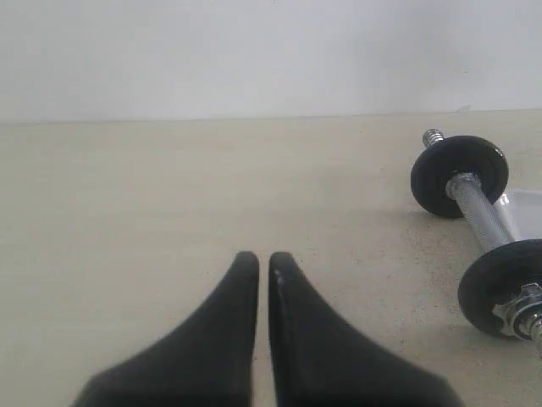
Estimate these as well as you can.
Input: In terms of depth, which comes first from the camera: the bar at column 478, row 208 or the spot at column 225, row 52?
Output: the bar at column 478, row 208
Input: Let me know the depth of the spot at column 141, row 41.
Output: about 593 mm
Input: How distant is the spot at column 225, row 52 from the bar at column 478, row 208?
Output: about 402 mm
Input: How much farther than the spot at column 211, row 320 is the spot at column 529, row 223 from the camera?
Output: about 363 mm
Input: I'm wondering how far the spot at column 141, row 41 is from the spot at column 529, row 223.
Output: about 536 mm
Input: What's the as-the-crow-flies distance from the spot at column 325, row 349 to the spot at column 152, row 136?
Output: about 602 mm
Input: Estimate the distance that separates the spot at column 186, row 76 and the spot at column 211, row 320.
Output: about 591 mm
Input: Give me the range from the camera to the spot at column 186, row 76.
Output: about 627 mm
